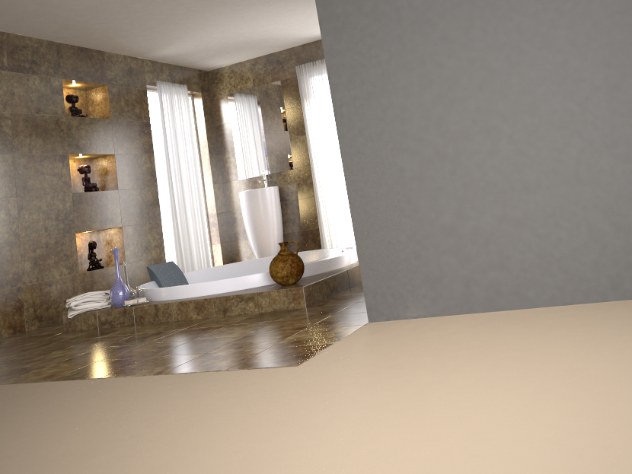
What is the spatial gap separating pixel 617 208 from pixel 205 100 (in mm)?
6109

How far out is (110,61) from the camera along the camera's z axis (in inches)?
262

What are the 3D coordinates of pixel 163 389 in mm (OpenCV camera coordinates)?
(-577, 558, 2720)

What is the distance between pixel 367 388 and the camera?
7.31 feet

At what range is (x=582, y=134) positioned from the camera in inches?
110

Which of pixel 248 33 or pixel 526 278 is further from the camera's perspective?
pixel 248 33

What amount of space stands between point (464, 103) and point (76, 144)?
4333 mm

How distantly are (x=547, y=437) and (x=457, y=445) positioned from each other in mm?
200

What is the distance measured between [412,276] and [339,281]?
4.84 feet

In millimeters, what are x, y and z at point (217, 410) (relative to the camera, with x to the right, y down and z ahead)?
(-312, 533, 2293)

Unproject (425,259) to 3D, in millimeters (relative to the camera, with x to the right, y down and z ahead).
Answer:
(511, 101, 3179)

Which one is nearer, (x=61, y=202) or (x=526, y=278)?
(x=526, y=278)

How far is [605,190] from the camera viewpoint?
2.79 metres

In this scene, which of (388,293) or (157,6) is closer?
(388,293)

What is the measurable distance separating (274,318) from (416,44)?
1806 millimetres

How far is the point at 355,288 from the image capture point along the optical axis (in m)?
4.70

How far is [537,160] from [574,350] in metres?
0.97

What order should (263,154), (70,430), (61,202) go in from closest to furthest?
1. (70,430)
2. (61,202)
3. (263,154)

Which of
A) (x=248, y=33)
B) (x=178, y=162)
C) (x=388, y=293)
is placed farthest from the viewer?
(x=178, y=162)

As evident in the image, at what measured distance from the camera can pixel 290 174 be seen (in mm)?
7785

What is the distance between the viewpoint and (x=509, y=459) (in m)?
1.50

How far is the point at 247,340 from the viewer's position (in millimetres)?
3446

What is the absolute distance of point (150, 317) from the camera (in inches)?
187
